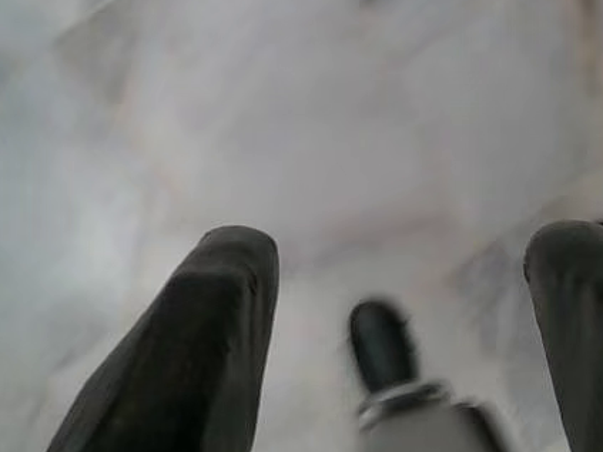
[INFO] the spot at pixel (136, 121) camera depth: 62.9 centimeters
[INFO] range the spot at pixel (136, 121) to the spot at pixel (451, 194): 34.1 centimeters
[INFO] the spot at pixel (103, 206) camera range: 63.3 centimeters
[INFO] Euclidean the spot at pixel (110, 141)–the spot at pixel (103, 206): 6.8 centimeters
